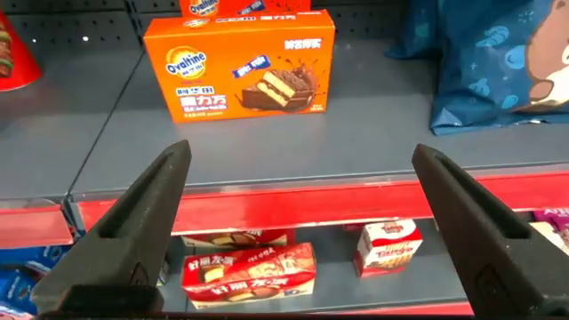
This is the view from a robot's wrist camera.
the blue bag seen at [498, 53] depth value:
27.0 cm
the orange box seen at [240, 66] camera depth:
28.4 cm
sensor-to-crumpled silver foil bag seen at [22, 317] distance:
Not visible
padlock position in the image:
Not visible
